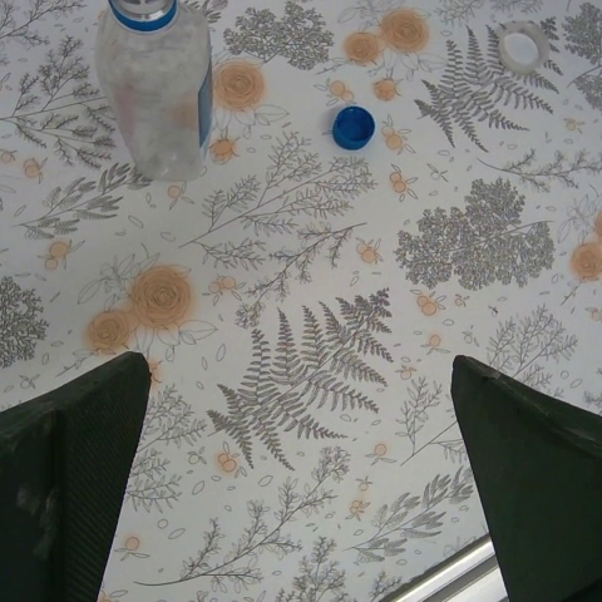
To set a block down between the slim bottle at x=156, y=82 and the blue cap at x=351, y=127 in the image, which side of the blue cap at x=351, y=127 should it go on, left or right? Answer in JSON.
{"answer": "left"}

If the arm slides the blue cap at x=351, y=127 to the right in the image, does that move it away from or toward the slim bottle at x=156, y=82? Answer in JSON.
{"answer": "away from"}

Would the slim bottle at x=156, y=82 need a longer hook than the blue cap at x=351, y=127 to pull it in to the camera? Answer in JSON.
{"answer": "no"}

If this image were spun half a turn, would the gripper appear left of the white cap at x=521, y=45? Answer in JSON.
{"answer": "no"}

